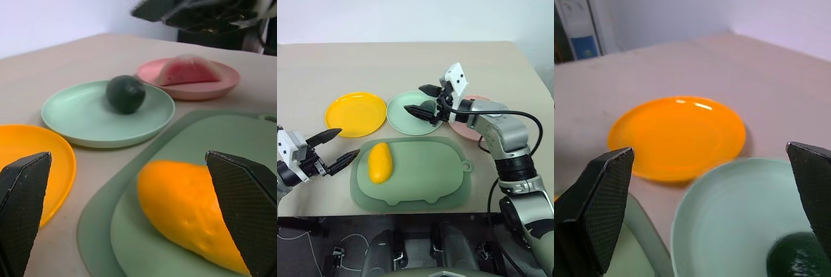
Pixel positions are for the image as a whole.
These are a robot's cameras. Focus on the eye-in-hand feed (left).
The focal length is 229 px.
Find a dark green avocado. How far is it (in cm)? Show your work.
Pixel: (126, 94)
Endpoints: (105, 95), (145, 95)
Size in the image = 145 - 105 = 40 px
Real size ≈ 5.9 cm
Distance from the camera = focal length * real size / size in the image = 229 * 5.9 / 40 = 33.8 cm
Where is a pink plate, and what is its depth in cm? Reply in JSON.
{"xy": [224, 81], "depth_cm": 40.2}
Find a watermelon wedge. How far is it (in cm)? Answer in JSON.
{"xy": [190, 70], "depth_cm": 38.5}
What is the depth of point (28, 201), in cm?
7.5
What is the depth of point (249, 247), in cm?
7.2
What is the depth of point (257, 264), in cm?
6.9
